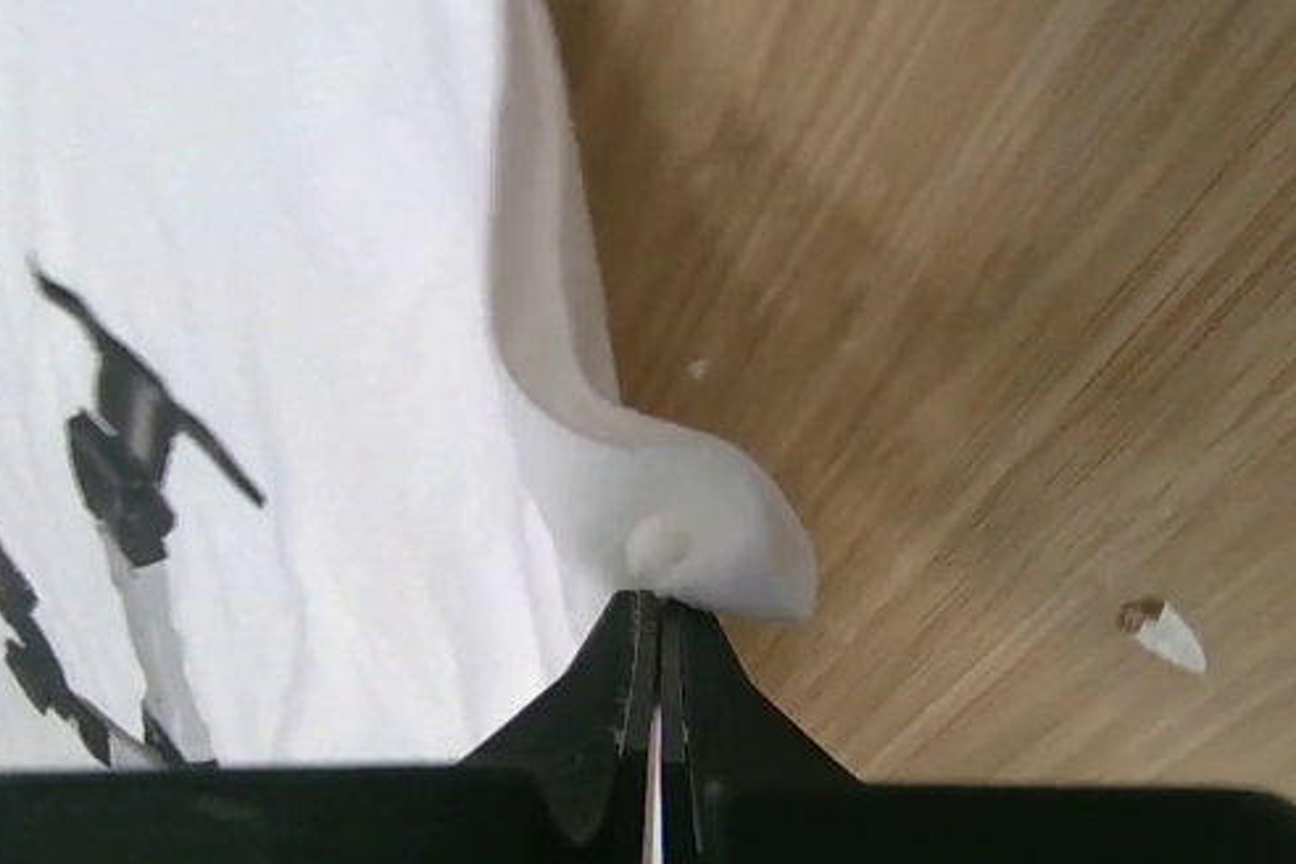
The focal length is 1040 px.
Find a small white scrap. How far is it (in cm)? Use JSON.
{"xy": [1155, 622], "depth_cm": 15.6}
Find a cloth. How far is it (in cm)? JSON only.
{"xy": [241, 457], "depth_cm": 29.5}
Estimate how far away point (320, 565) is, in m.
0.293
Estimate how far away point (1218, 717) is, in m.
0.156
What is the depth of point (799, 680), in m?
0.204
